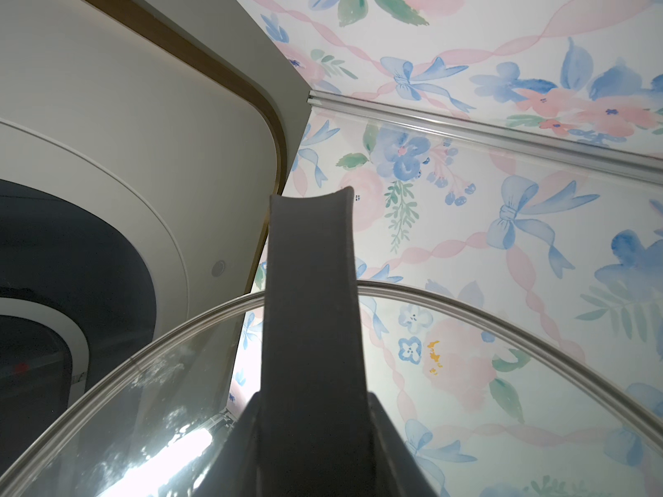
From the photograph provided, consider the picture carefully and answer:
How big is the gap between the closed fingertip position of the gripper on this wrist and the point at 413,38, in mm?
491

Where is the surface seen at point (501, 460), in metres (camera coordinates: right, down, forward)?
(0.356, 0.415, 0.599)

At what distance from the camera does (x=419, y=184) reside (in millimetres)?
681

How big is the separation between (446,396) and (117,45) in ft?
4.153

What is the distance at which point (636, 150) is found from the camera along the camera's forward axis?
0.474 m

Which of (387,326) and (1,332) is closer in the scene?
(387,326)

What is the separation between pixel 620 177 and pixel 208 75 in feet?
4.012

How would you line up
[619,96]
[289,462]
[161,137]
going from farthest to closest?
[161,137] → [619,96] → [289,462]

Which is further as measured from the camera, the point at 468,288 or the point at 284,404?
the point at 468,288

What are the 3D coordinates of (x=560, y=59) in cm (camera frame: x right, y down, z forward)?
(28.1, -21.6, 35.5)

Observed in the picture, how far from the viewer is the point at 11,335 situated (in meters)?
0.976

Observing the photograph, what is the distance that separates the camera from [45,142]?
0.771 metres

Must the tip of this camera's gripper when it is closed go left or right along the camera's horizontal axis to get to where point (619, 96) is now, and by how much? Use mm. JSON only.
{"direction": "right", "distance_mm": 373}

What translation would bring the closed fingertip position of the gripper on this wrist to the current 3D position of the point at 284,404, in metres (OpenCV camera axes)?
(-0.009, -0.011, -0.020)

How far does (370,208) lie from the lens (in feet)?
2.392

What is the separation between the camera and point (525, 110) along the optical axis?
1.597ft

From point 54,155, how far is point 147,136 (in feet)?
0.897

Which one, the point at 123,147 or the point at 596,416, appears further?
the point at 123,147

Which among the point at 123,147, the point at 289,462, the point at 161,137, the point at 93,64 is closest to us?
the point at 289,462

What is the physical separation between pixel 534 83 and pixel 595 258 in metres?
0.344

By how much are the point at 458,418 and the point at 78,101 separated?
1.285 metres

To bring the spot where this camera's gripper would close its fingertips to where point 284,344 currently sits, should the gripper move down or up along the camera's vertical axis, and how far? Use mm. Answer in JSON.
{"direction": "up", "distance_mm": 24}

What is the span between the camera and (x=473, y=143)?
0.631 meters

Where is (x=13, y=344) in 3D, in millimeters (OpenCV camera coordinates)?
(-1197, 338, 990)

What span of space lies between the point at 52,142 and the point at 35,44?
9.10 inches

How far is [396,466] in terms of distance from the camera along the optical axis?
0.065m

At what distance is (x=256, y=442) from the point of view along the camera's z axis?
0.078 metres
